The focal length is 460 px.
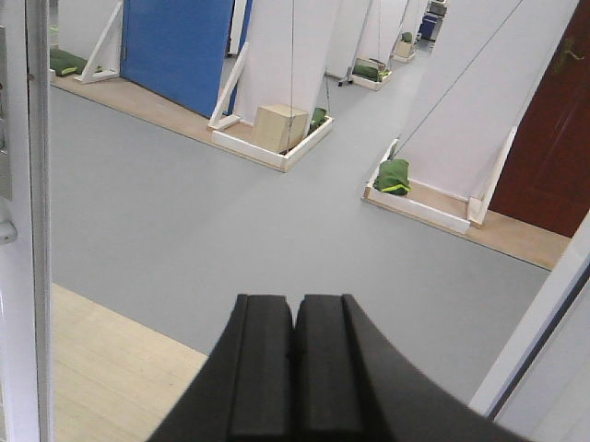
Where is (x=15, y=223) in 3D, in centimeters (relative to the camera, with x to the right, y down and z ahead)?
(-33.4, 1.9, 55.4)

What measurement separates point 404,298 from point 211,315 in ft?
2.76

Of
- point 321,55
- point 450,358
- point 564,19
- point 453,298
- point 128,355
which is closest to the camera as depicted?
point 128,355

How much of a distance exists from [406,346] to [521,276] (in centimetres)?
102.8

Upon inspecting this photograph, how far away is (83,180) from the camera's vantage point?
217.0cm

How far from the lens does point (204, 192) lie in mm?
2336

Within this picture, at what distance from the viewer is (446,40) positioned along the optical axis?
276.6 cm

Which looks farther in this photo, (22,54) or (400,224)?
(400,224)

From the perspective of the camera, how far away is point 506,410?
416 mm

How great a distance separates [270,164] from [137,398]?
5.904 ft

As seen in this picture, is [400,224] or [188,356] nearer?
[188,356]

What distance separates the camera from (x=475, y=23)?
2.68 m

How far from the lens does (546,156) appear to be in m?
2.82

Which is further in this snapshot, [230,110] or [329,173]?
[230,110]

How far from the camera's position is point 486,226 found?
282.5 centimetres

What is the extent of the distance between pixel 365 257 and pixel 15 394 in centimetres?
165.3

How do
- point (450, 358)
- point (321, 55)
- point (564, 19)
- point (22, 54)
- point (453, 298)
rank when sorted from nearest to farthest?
point (22, 54)
point (450, 358)
point (453, 298)
point (564, 19)
point (321, 55)

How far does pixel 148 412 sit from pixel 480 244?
6.625 feet

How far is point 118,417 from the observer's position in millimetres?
1149

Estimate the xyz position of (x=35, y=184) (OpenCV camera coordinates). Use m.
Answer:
(-0.292, -0.026, 0.522)

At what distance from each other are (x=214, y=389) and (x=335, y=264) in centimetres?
199.8

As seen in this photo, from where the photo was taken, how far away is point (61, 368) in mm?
1240

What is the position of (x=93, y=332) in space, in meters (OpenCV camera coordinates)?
(-0.607, 0.381, 1.397)
